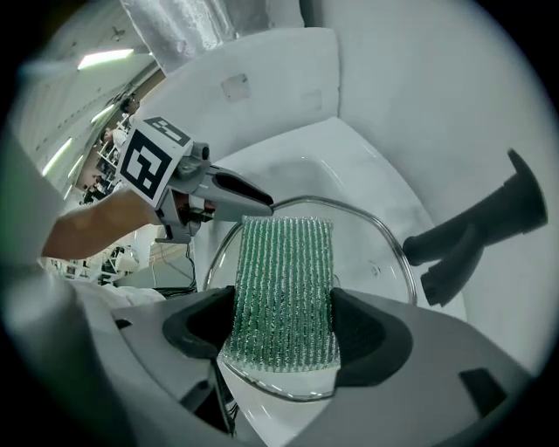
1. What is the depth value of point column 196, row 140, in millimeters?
Maybe 274 millimeters.
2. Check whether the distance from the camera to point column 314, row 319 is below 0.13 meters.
Yes
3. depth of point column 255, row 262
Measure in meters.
It's about 0.089 meters away.
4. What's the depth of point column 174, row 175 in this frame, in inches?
Its depth is about 4.2 inches.
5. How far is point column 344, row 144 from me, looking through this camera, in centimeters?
The camera is 24.2 centimeters from point column 344, row 144.
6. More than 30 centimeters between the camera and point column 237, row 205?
No
